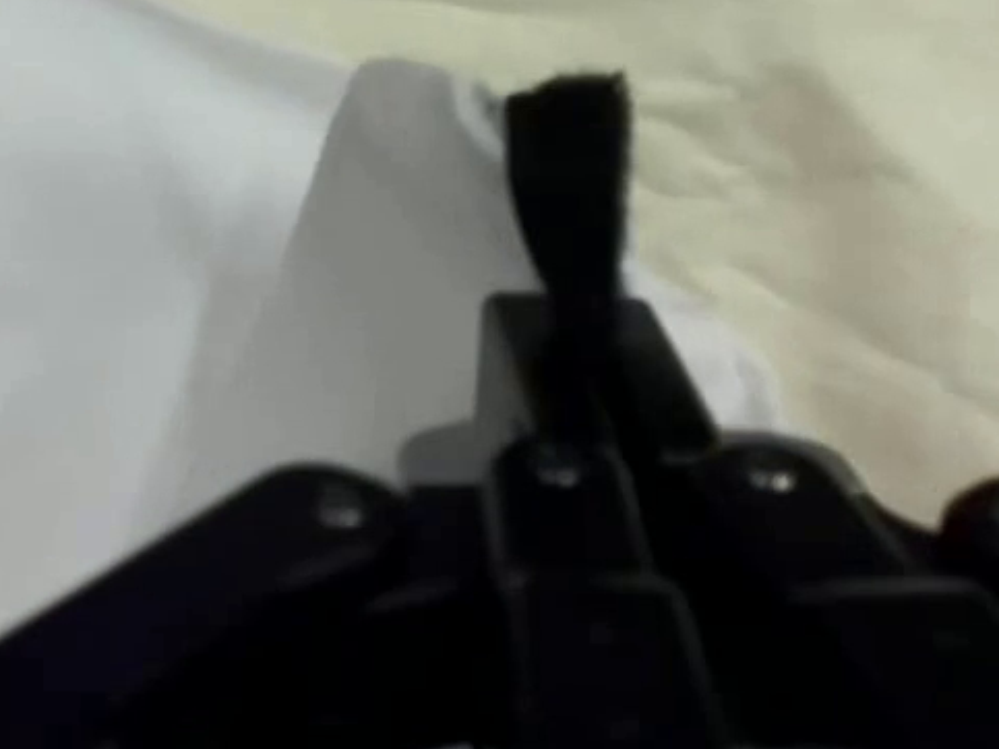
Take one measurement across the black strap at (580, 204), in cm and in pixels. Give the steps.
True span ≈ 1.1 cm
Edge pixels: (513, 204), (625, 204)
Apparent span = 625 - 513 = 112 px
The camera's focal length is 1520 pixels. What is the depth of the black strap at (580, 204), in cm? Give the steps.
Depth = focal length × true span / apparent span = 1520 × 1.1 / 112 = 14.9 cm
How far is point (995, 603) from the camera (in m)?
0.102
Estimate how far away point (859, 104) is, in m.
0.309
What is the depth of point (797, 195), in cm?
30.4
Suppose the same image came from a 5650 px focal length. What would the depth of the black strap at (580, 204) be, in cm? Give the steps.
Depth = focal length × true span / apparent span = 5650 × 1.1 / 112 = 55.5 cm
